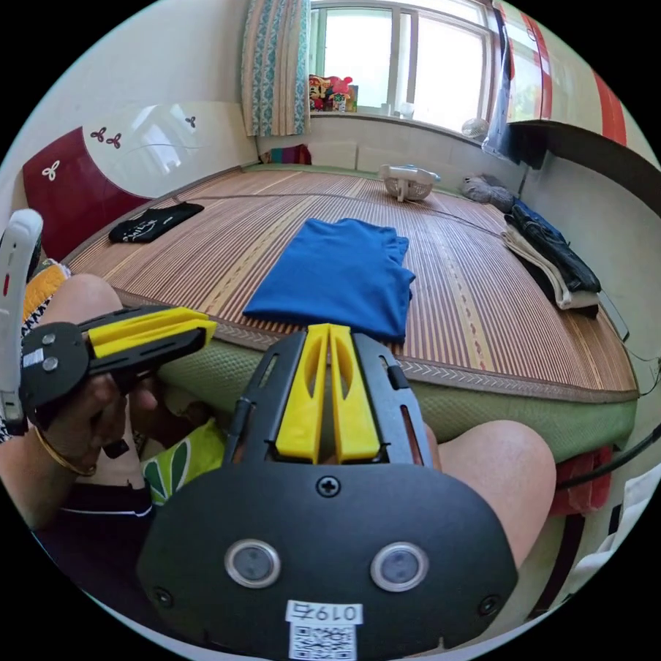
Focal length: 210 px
Pixel (316,145) is how far from the camera? A rough figure will do. Answer in a sentence.
Looking through the camera, pixel (316,145) is about 159 cm away.
Pixel (395,189) is how far from pixel (236,168)? A rough figure will do. Answer in a sentence.
The 3D distance between pixel (236,168) and pixel (395,189) comes to 154 cm.
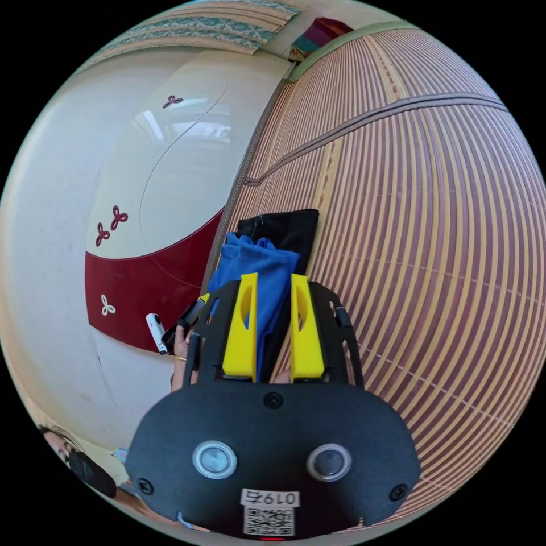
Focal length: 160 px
Pixel (265,394) is how far from the camera? A rough figure will do. Answer in a sentence.
Looking through the camera, pixel (265,394) is about 5 cm away.
Pixel (265,394) is how far from pixel (313,207)? A rough figure will do. Answer in a sentence.
The 3D distance between pixel (313,207) and pixel (265,394) comes to 30 cm.
